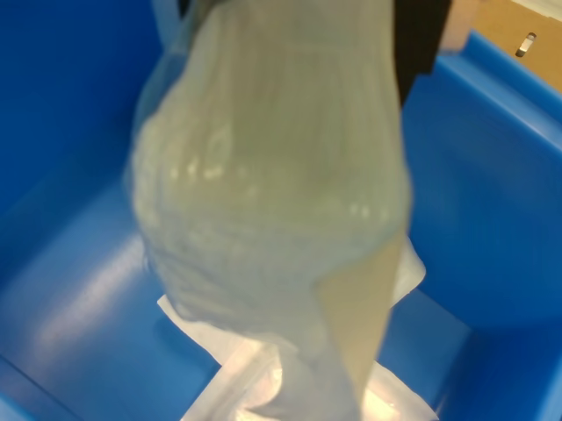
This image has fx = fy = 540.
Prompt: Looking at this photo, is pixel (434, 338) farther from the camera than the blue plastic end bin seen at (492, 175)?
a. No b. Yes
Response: b

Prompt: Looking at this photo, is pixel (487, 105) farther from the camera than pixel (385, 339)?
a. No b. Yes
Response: a

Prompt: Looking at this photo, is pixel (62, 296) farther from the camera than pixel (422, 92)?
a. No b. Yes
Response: b

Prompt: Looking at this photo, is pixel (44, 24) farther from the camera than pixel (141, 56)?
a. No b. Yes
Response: a

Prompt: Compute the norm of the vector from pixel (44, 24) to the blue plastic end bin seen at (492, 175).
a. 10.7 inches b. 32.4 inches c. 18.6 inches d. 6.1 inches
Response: d

